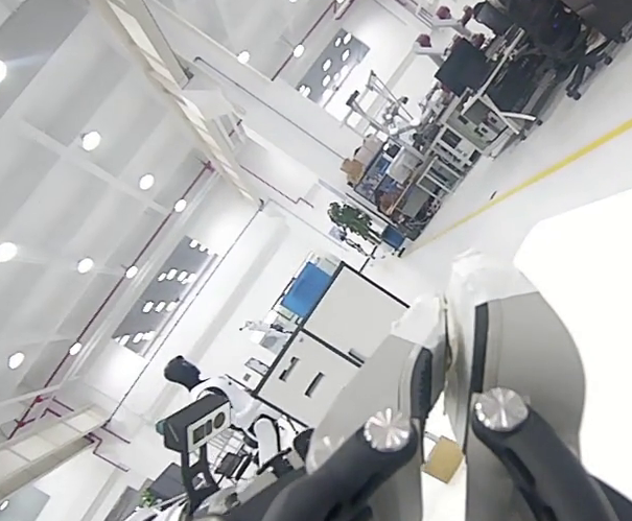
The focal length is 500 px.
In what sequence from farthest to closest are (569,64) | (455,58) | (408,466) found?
(455,58) > (569,64) > (408,466)

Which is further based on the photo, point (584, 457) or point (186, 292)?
point (186, 292)

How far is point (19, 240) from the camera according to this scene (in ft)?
16.41

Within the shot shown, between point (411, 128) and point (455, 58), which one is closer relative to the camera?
point (455, 58)

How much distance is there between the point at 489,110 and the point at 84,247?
15.197 feet

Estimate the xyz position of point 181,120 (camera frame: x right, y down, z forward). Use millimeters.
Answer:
(-1569, -1658, 6362)

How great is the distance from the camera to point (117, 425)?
6.35m

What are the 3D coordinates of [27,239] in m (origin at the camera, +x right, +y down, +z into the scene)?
(-2.638, -0.190, 5.077)

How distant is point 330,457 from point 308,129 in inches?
241.70

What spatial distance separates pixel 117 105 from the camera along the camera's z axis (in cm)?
525.5

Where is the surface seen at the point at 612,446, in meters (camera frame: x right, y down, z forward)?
(0.206, 0.130, 0.312)

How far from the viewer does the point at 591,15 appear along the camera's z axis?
147.76 inches

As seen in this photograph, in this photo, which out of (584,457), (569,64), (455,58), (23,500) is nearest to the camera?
(584,457)

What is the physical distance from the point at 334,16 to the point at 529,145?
12.011ft

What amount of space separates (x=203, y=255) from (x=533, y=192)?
15.141 ft

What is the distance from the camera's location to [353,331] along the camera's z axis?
253.5 cm

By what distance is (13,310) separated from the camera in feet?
17.71

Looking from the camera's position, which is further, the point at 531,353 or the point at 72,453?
the point at 72,453

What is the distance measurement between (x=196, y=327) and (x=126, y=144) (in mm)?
2320

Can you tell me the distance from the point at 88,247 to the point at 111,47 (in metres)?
2.22

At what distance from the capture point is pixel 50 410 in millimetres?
6515

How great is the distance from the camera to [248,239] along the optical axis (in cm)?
681.0

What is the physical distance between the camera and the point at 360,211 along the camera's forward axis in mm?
6572
